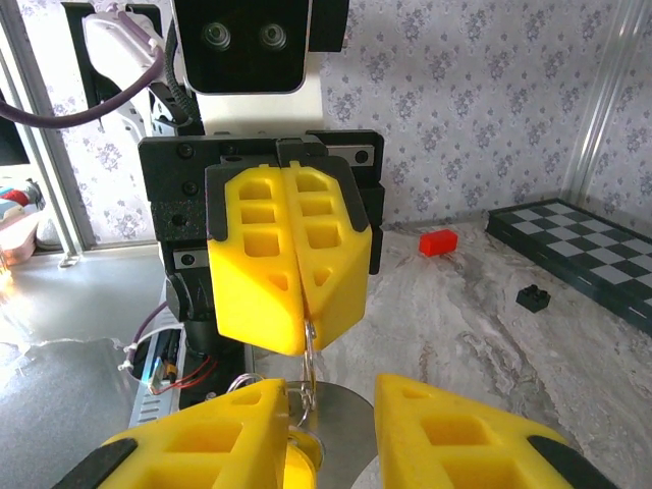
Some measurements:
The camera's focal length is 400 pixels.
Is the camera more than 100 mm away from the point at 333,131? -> Yes
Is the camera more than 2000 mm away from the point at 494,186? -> No
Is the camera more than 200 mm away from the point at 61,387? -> Yes
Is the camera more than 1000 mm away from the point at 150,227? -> No
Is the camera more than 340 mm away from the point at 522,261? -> Yes
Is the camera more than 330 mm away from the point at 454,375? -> Yes
